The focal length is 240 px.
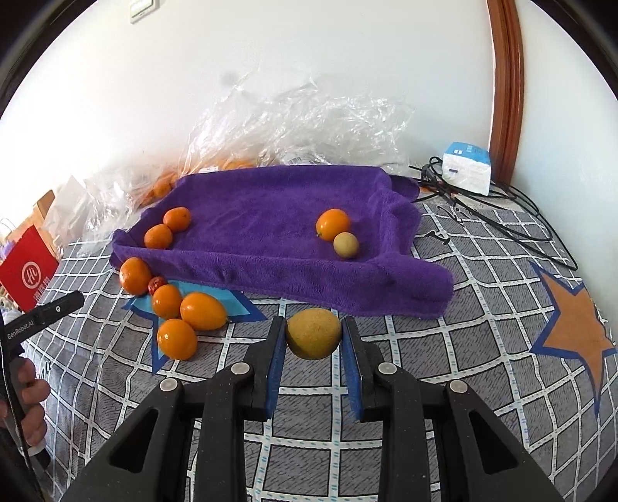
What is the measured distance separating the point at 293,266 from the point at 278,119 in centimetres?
34.5

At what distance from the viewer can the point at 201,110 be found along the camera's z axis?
0.397m

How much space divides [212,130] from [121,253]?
0.304 meters

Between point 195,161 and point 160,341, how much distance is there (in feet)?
1.276

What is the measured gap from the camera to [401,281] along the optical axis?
0.162 meters

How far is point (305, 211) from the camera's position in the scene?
29.5 centimetres

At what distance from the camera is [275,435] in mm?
119

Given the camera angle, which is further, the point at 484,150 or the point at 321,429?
the point at 484,150

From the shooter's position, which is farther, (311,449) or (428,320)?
(428,320)

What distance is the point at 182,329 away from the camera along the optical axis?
0.514 ft

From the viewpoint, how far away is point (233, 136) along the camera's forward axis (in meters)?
0.400

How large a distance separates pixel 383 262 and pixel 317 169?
0.703 feet

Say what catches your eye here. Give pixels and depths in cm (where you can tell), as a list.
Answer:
- small yellow fruit (346, 244): 21.6 cm
- red bag (29, 268)
- yellow-green round fruit (314, 338): 10.1 cm
- purple towel (270, 232): 26.8 cm
- small red fruit (155, 285): 20.2 cm
- orange (333, 224): 23.3 cm

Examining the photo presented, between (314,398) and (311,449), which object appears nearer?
(311,449)

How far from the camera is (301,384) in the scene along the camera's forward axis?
0.145 metres

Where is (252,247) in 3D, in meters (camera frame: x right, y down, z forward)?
(-0.066, -0.017, 0.251)

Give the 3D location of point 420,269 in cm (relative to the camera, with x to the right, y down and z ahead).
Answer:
(7.6, 0.5, 15.9)

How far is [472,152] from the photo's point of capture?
31.7 cm
